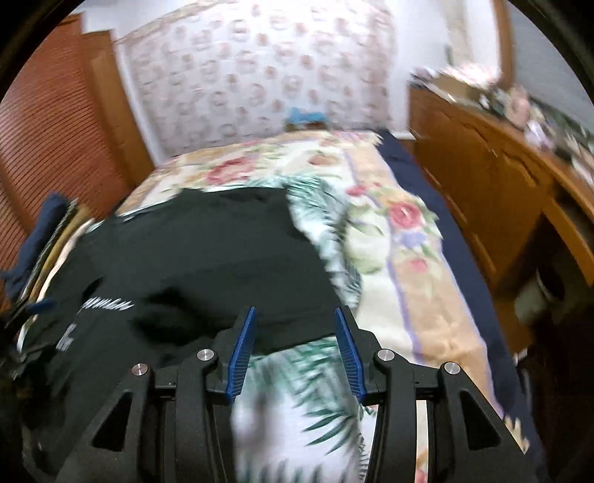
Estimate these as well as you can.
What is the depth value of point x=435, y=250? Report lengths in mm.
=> It's roughly 543mm from the lens.
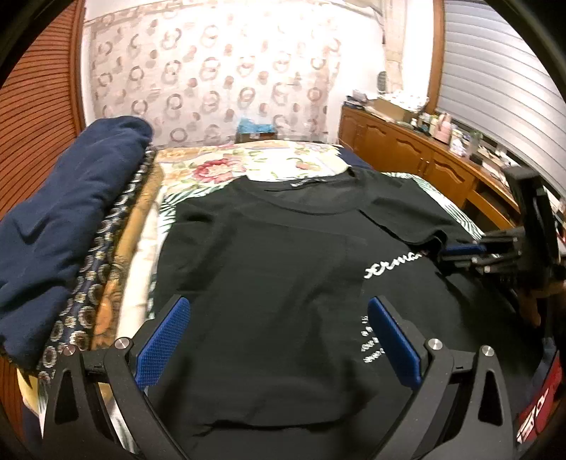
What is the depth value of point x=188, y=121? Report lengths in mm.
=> It's roughly 1643mm from the lens.
